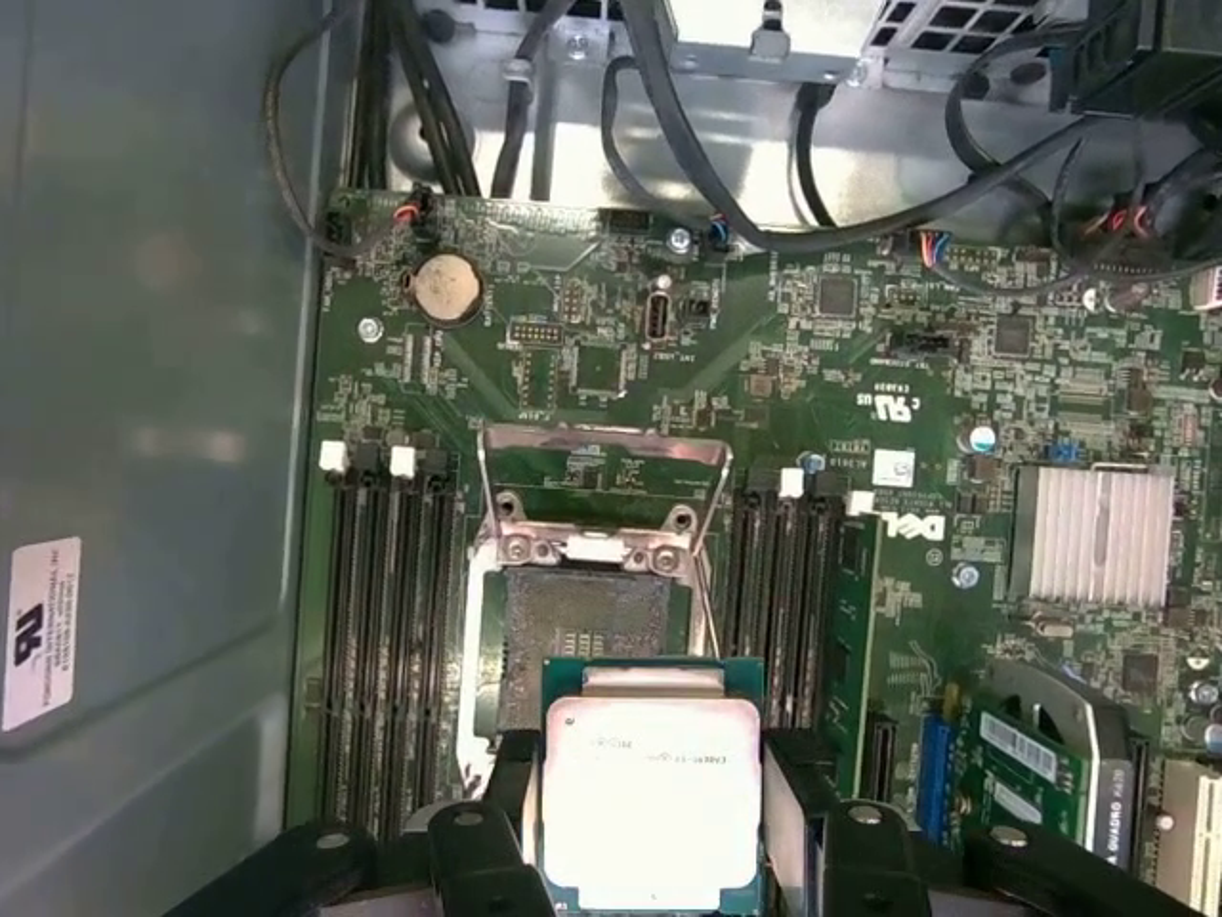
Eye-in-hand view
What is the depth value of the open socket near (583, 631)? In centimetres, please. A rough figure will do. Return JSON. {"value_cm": 24}
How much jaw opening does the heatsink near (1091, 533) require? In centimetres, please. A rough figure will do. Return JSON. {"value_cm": 5}
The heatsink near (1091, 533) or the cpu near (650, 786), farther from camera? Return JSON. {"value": "heatsink"}
